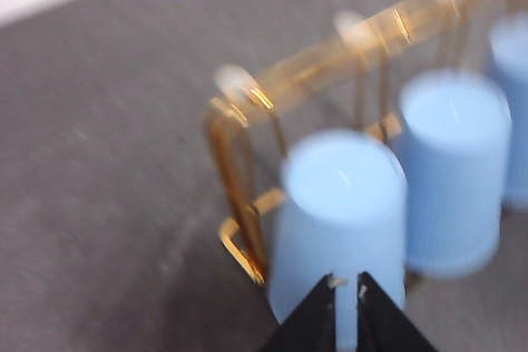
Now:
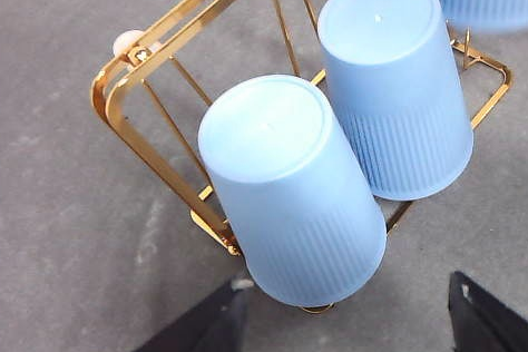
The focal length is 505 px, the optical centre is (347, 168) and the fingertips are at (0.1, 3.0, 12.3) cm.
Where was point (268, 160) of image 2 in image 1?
[343, 207]
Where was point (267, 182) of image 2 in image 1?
[337, 224]
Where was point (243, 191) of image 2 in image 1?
[316, 227]
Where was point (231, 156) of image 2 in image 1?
[313, 195]
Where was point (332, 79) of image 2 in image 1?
[403, 152]
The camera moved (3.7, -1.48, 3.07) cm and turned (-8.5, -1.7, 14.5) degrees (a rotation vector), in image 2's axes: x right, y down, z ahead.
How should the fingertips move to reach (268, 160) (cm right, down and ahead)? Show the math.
Same point in image 1: (343, 207)
Lens distortion: small
Corrected for the turn = (343, 207) rotated by (8.5, 1.7, -14.5) degrees = (358, 131)
Parallax in x = 358 - 268 = 90 px
Pixels from centre = 358 - 347 = 11 px
Depth = (focal length * move right - pixels from centre * move ahead) / parallax = (505 * 3.7 - 11 * 3.07) / 90 = (1868.5 - 33.77) / 90 = 1834.73 / 90 = 20.4 cm
Right of the camera = (x - centre x) * depth / focal length = (268 - 347) * 20.4 / 505 = -3.2 cm
Down from the camera = (y - centre y) * depth / focal length = (160 - 168) * 20.4 / 505 = -0.3 cm
Offset = (right, down, depth) - fingertips = (-3.2, -0.3, 20.4) - (0.1, 3.0, 12.3) = (-3.3, -3.3, 8.1) cm
Between the fingers? no
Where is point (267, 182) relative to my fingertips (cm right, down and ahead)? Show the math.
Same point in image 1: (337, 224)
Lens distortion: small
Corrected for the turn = (337, 224) rotated by (8.5, 1.7, -14.5) degrees = (357, 148)
Parallax in x = 357 - 267 = 90 px
Pixels from centre = 357 - 347 = 10 px
Depth = (focal length * move right - pixels from centre * move ahead) / parallax = (505 * 3.7 - 10 * 3.07) / 90 = (1868.5 - 30.7) / 90 = 1837.8 / 90 = 20.4 cm
Right of the camera = (x - centre x) * depth / focal length = (267 - 347) * 20.4 / 505 = -3.2 cm
Down from the camera = (y - centre y) * depth / focal length = (182 - 168) * 20.4 / 505 = 0.6 cm
Offset = (right, down, depth) - fingertips = (-3.2, 0.6, 20.4) - (0.1, 3.0, 12.3) = (-3.3, -2.4, 8.1) cm
Between the fingers? no
